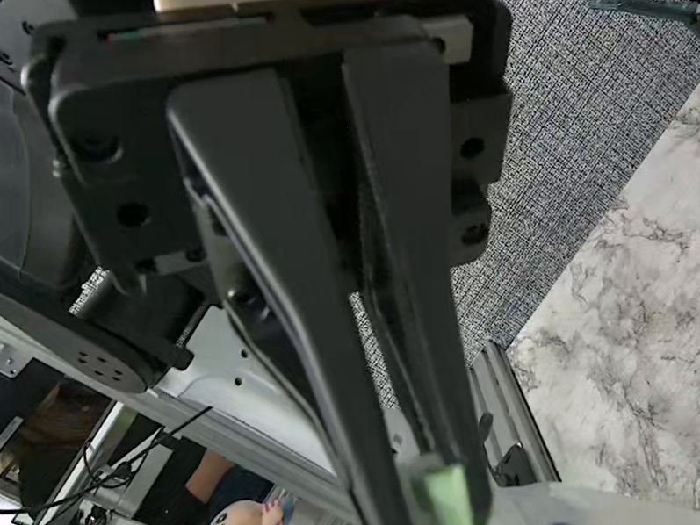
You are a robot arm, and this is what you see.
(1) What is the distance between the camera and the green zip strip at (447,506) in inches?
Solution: 3.6 inches
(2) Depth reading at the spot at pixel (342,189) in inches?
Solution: 4.9 inches
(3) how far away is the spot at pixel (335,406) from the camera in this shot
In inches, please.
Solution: 3.8 inches
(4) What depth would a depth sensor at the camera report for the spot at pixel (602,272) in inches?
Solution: 25.6 inches
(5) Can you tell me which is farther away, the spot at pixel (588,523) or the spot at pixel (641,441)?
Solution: The spot at pixel (641,441)
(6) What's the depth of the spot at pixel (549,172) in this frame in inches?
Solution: 30.1 inches
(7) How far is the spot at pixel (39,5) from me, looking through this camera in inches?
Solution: 8.3 inches
